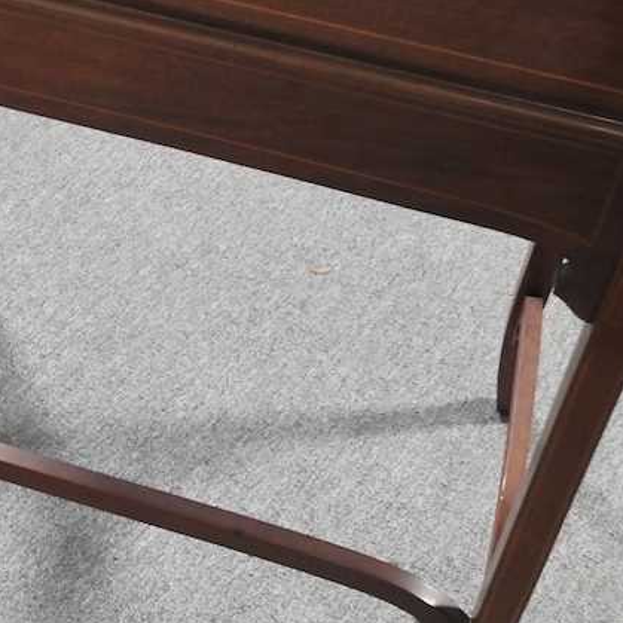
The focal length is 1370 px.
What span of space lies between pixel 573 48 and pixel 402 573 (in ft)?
1.69

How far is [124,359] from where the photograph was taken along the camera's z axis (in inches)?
58.5

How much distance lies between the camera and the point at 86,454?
140cm

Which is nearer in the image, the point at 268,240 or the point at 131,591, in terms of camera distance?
the point at 131,591

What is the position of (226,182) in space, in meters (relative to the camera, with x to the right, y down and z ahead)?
(-0.10, -0.16, 1.70)

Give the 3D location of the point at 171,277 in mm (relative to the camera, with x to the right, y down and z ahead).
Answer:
(-160, -39, 1573)

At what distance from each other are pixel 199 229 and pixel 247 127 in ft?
2.83

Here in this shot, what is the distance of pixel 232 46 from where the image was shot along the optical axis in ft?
2.37

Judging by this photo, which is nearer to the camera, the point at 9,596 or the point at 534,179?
the point at 534,179

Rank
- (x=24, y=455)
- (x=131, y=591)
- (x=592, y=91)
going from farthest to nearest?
(x=131, y=591) → (x=24, y=455) → (x=592, y=91)

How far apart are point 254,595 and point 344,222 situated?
0.52 metres

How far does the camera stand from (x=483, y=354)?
1.56 meters

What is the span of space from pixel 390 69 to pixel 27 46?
0.22 m

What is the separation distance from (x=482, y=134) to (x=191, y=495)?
74 cm

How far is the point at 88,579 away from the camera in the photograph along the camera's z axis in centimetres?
131

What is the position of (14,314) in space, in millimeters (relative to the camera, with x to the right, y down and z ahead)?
(-328, 5, 1503)

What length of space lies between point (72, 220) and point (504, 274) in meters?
0.51

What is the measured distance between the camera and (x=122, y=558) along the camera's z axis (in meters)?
1.33

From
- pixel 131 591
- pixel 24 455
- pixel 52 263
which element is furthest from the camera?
pixel 52 263

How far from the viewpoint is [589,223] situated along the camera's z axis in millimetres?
772

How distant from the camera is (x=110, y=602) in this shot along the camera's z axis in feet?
4.25

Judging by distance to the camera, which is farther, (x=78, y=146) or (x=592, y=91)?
(x=78, y=146)

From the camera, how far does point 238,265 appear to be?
160 centimetres
